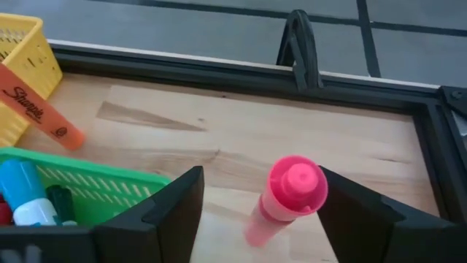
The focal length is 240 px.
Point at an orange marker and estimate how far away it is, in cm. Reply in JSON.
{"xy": [20, 98], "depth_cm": 14.6}
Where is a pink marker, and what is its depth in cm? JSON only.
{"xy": [292, 198], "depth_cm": 6.8}
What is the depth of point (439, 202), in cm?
18.1
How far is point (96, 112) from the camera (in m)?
0.221
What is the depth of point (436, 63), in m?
1.449
